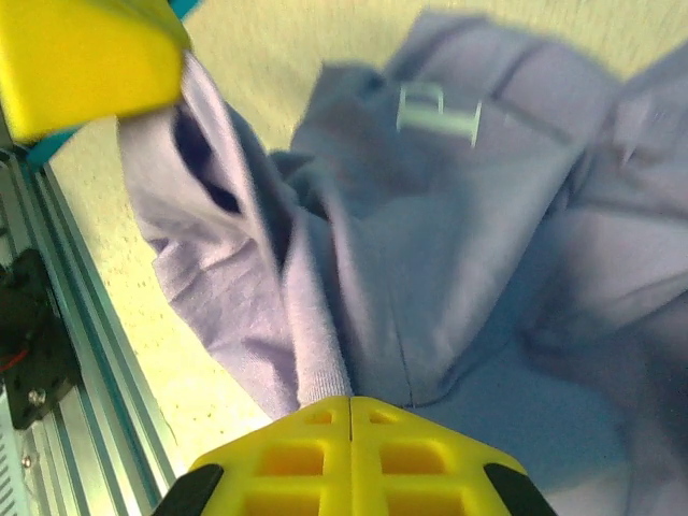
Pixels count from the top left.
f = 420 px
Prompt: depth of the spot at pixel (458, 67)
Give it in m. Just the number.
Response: 0.277

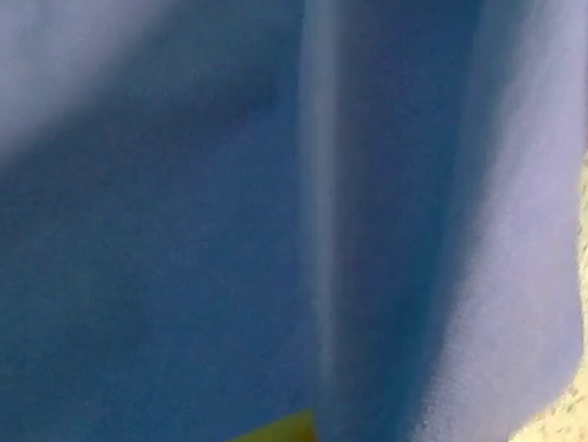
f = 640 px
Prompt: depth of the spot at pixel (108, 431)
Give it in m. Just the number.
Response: 0.166

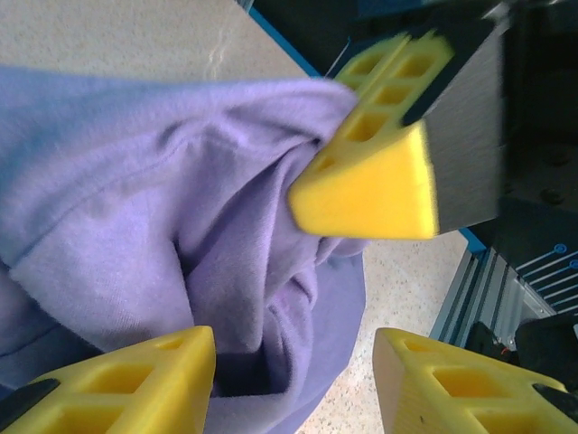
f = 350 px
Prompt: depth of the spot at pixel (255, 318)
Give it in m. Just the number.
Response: 0.107

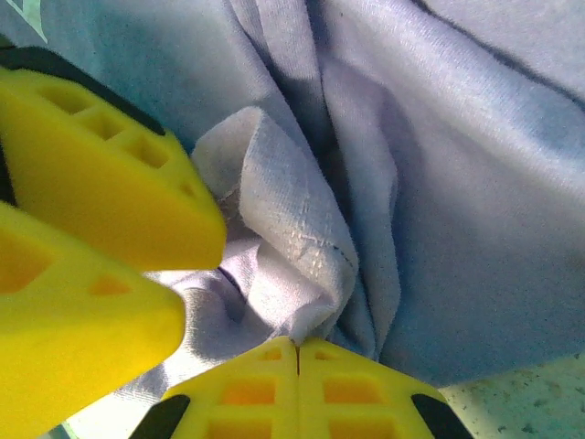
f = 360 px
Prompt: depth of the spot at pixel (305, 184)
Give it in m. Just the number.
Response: 0.079

